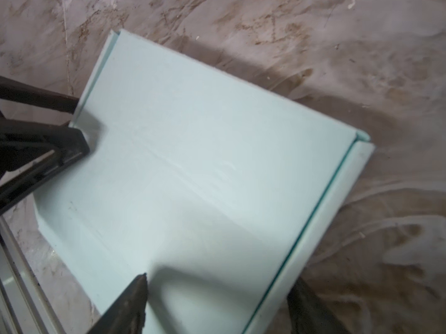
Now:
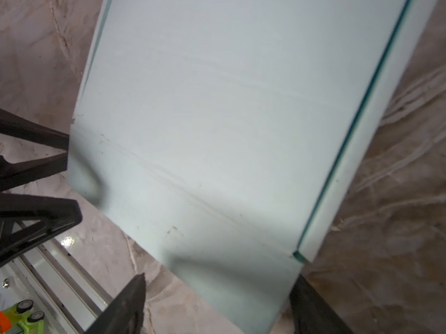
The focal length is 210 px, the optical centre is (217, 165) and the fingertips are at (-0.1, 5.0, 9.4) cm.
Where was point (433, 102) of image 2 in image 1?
[343, 210]
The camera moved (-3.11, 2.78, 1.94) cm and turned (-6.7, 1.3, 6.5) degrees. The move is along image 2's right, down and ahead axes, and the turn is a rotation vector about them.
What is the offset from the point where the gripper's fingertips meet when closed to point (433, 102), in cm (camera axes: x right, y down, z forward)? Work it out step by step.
Same point in image 1: (343, 210)
Lens distortion: small
Corrected for the turn = (343, 210) rotated by (6.7, -1.3, -6.5) degrees = (338, 171)
Disparity in x = 338 - 433 = -95 px
Pixels from centre = 338 - 217 = 121 px
Depth = (focal length · move right - pixels from centre · move ahead) / disparity = (210 · (-3.11) - 121 · 1.94) / (-95) = (-653.1 - 234.74) / (-95) = -887.84 / (-95) = 9.3 cm
Right of the camera ≈ 9.6 cm
Down from the camera ≈ -2.6 cm
From the fingertips = (right, down, depth) - fingertips = (9.6, -2.6, 9.3) - (-0.1, 5.0, 9.4) = (9.7, -7.6, -0.1) cm
Is that point where the fingertips would close? no
